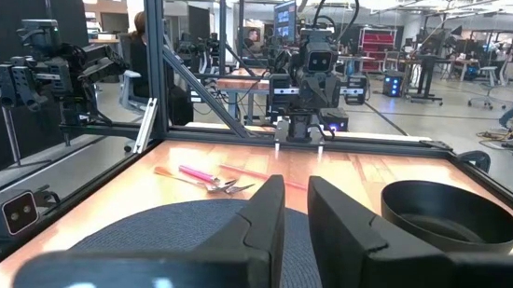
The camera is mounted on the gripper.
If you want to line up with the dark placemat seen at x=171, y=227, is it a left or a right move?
Left

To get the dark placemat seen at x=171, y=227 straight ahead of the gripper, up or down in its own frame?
Down

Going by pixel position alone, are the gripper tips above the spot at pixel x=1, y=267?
Yes

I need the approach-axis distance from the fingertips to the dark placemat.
Roughly 254 millimetres

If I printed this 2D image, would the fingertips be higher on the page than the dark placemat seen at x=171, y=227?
Yes

